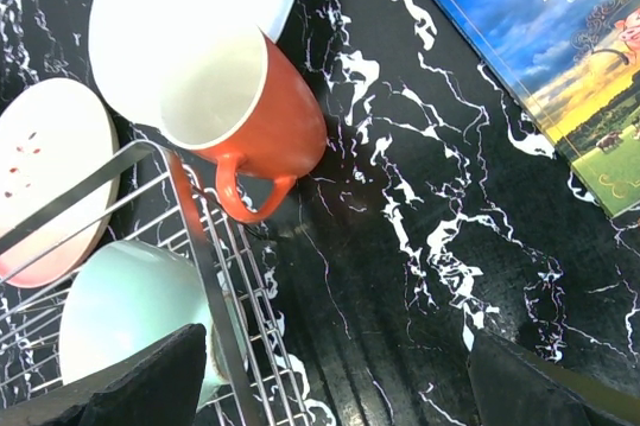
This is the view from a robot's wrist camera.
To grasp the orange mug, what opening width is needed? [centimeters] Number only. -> 10.3
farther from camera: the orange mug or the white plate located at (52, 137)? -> white plate
